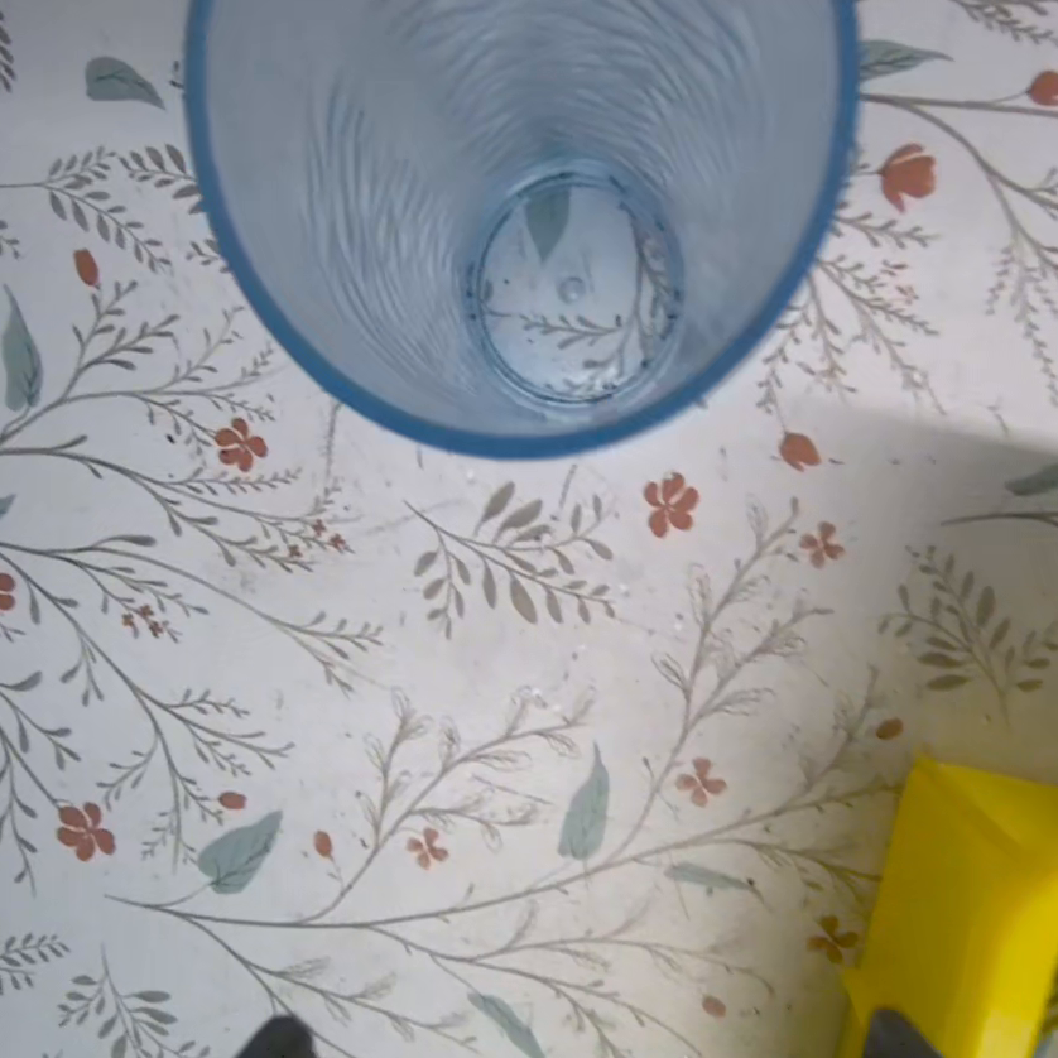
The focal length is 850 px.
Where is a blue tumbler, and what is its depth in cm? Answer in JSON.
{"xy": [556, 236], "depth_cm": 24.0}
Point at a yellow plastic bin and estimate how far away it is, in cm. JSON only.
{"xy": [1019, 862], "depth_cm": 16.5}
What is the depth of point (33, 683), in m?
0.264
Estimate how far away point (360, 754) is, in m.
0.263
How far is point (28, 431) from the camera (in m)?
0.254
